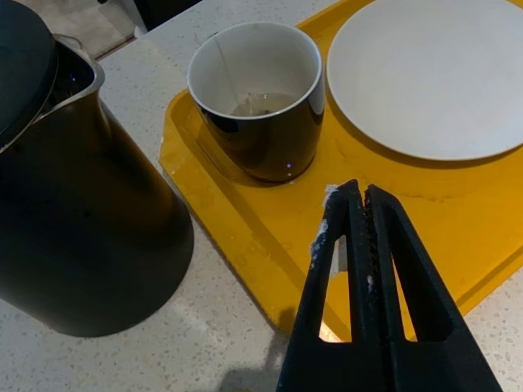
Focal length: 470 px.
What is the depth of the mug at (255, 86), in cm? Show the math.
Real size ≈ 11.1 cm
Edges: (252, 22), (260, 179)
Size in pixels = √((260 − 252)² + (179 − 22)²) = 157 px
Depth = focal length × real size ÷ size in pixels = 470 × 11.1 ÷ 157 = 33.2 cm
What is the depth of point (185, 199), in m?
0.344
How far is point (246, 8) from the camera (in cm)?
48.3
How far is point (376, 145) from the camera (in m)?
0.387
